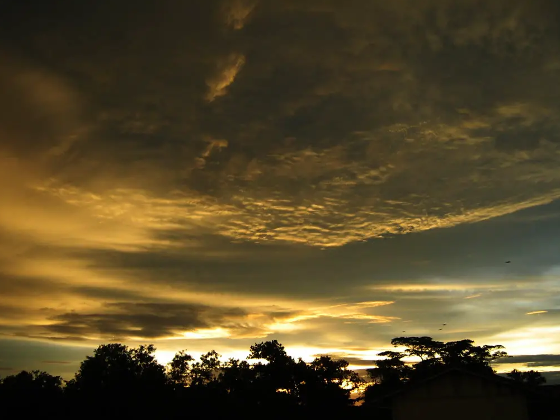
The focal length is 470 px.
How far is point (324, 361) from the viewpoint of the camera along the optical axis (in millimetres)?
52528

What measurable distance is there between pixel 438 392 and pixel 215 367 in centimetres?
3645

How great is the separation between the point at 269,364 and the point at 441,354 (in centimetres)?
2180

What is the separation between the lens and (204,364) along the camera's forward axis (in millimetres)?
55033

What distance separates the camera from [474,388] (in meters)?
22.3

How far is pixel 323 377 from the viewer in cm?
5021

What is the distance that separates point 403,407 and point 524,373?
5250 centimetres

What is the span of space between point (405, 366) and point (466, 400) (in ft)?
114

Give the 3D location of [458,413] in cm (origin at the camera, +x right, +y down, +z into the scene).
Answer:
(839, 960, 2196)

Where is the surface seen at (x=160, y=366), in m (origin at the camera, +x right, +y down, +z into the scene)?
(-13.24, 17.38, 51.66)

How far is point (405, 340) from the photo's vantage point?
56.6 metres

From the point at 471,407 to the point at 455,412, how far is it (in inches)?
30.9

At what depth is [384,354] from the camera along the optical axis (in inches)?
2180

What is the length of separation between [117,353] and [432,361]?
36019 millimetres

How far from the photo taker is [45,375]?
51.0 metres

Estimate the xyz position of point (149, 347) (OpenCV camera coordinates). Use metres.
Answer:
(-14.84, 15.67, 53.20)

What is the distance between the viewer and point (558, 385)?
90.3ft

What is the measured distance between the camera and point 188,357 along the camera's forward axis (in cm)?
5644
